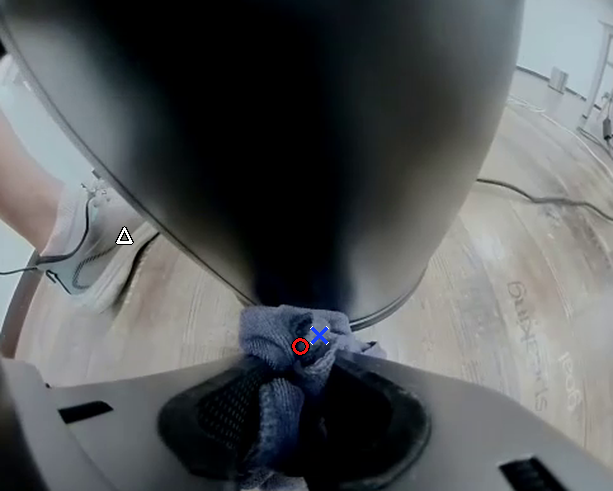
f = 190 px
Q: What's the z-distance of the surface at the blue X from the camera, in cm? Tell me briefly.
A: It's about 8.0 cm away.
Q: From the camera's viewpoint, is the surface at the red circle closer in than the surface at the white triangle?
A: Yes
